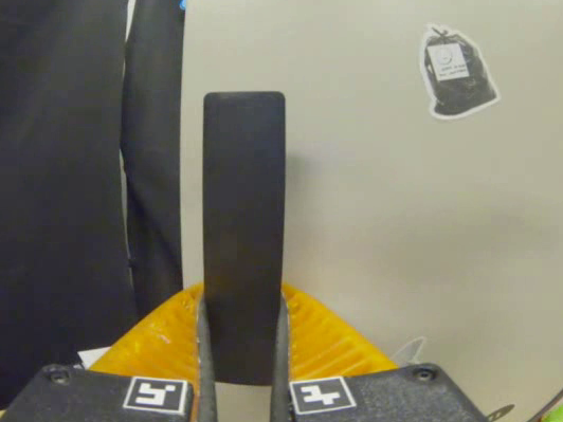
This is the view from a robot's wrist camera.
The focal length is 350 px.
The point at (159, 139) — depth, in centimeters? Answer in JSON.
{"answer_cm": 48.9}
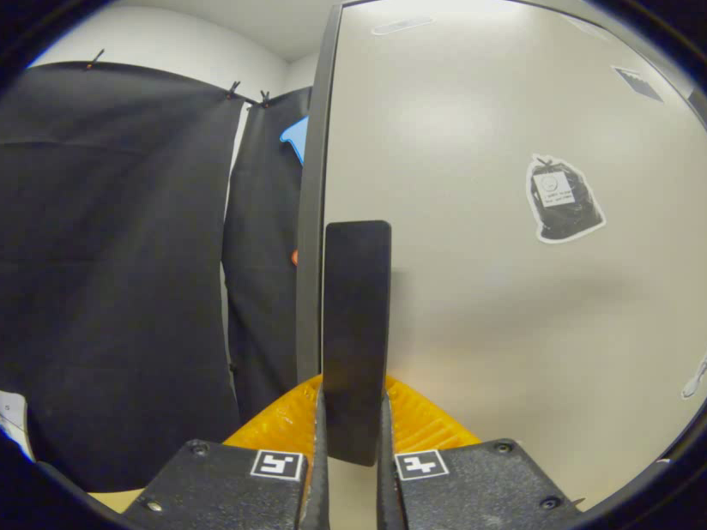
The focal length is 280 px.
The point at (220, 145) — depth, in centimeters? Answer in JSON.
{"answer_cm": 45.1}
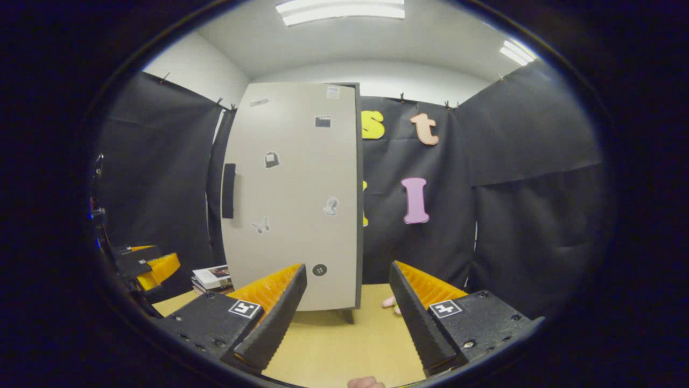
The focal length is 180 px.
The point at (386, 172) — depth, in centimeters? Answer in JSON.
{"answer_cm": 93.7}
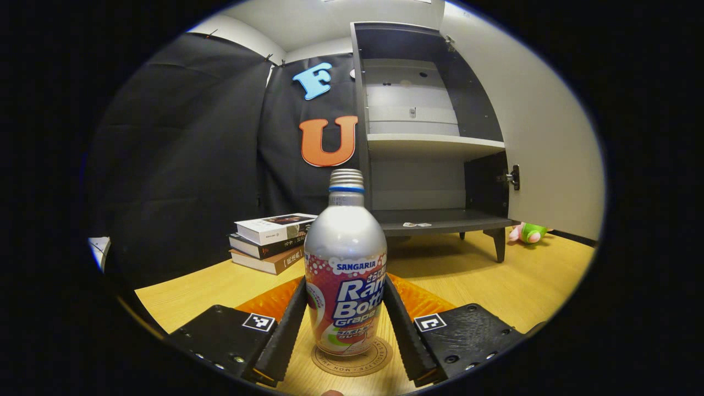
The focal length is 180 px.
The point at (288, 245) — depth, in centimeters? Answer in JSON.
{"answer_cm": 42.4}
